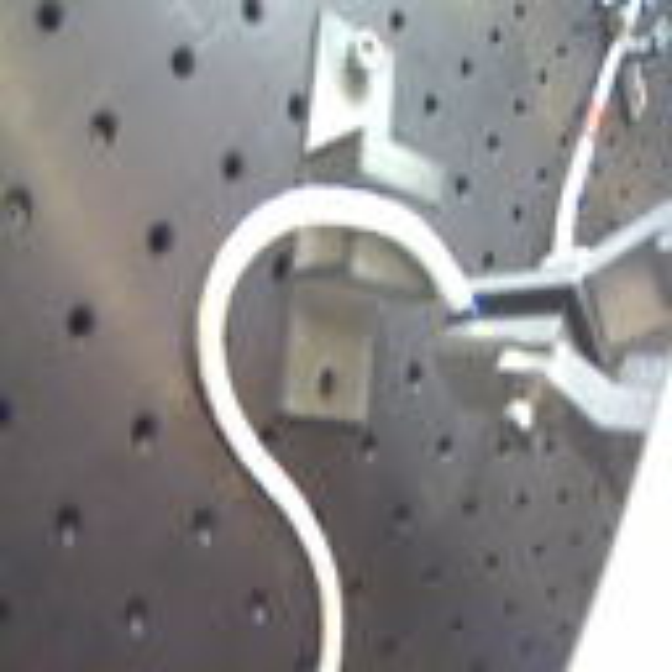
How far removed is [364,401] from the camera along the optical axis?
0.160m

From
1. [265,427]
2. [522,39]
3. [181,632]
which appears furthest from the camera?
[522,39]

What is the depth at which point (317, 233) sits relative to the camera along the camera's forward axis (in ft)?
0.488

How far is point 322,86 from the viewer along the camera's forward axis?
149mm

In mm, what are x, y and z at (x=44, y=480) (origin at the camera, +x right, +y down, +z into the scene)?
(-66, 24, 110)

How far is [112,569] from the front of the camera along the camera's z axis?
119 millimetres

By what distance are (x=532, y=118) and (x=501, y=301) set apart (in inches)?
4.48

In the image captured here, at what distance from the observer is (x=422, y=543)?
18.0 cm

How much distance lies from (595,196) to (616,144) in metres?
0.039

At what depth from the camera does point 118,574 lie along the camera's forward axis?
4.73 inches

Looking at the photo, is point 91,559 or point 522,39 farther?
point 522,39

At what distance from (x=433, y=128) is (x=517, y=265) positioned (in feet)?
0.188

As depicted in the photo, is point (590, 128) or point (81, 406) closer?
point (81, 406)

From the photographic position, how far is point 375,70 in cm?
16.0

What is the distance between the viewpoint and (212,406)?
132 mm

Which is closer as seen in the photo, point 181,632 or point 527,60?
point 181,632

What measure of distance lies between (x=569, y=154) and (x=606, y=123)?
0.155 ft

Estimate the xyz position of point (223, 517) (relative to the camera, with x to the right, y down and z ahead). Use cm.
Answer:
(-3.0, 3.4, 13.7)

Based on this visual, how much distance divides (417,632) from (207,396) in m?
0.100

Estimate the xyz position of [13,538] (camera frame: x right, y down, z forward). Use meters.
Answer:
(-0.073, 0.033, 0.105)

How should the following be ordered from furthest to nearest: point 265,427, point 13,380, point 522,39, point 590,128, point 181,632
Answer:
1. point 590,128
2. point 522,39
3. point 265,427
4. point 181,632
5. point 13,380

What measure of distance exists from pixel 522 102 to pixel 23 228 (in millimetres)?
187

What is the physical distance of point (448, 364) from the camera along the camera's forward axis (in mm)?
130
